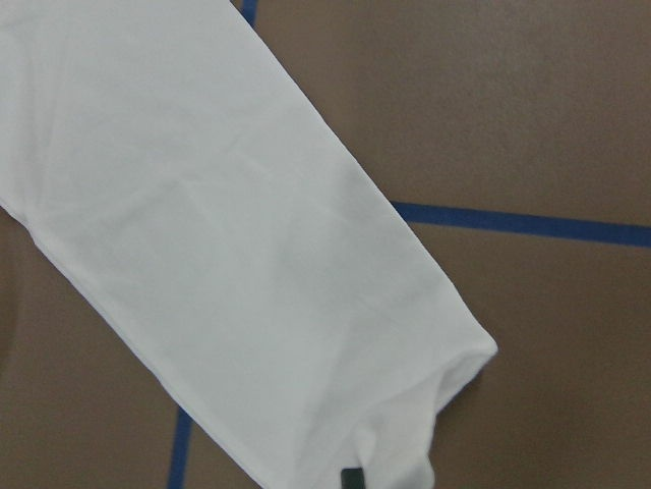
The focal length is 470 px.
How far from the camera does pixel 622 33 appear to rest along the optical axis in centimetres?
24.3

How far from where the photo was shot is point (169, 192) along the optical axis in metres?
0.289

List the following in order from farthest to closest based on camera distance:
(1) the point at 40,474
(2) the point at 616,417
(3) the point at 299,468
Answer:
(1) the point at 40,474
(3) the point at 299,468
(2) the point at 616,417

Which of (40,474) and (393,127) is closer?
(393,127)

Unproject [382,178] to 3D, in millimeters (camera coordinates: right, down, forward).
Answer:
(32, -36, 264)

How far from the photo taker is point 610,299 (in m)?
0.232

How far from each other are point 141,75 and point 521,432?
11.98 inches

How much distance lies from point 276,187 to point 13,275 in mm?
191

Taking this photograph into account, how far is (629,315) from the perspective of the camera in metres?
0.230

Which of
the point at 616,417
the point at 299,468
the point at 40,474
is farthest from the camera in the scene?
the point at 40,474

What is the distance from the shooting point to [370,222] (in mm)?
258

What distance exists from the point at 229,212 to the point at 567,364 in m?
0.199

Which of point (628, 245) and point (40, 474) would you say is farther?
point (40, 474)

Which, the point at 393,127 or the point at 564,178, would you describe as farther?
the point at 393,127

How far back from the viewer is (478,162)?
25.3cm

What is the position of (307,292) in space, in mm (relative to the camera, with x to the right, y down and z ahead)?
(-11, 28, 264)

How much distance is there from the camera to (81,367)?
11.55 inches

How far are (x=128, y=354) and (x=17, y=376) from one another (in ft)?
0.263

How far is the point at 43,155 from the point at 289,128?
17.2cm

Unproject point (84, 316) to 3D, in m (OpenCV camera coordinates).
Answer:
(-0.153, 0.046, 0.298)

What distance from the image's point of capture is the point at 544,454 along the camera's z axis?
230 millimetres

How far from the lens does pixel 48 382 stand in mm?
296

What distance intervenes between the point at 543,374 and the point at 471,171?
110 millimetres
